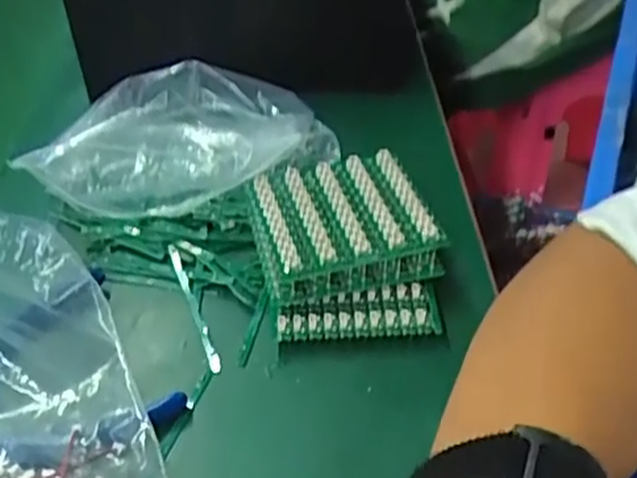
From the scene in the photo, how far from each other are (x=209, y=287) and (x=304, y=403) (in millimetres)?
92

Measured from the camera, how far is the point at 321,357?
35.5 centimetres

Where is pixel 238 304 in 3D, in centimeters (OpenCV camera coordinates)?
(-4.2, 3.5, 38.4)

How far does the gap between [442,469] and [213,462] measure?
0.125 metres

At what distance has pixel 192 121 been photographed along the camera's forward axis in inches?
17.83

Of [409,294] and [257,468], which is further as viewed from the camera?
[409,294]

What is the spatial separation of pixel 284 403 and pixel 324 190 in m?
0.124

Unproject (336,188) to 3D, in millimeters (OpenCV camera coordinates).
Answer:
(10, -27, 401)

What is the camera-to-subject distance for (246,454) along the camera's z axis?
12.64 inches

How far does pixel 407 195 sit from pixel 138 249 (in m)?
0.155

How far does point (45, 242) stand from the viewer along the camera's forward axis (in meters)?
0.355

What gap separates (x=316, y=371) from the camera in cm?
35.0

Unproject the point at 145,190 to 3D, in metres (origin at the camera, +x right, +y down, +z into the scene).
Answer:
(-0.104, -0.029, 0.441)

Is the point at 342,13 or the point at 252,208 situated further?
the point at 342,13

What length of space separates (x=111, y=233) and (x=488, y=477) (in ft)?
0.932

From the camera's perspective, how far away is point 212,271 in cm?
39.9

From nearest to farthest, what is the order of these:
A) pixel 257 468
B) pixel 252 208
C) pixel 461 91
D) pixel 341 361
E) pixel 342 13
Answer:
pixel 257 468
pixel 341 361
pixel 252 208
pixel 342 13
pixel 461 91

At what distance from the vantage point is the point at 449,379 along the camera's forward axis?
350 millimetres

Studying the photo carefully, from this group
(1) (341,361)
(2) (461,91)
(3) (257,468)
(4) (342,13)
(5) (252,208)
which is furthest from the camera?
(2) (461,91)

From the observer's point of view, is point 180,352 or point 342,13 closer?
point 180,352

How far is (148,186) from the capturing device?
0.440 metres

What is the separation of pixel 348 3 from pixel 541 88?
682 mm

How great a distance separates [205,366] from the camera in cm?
35.5
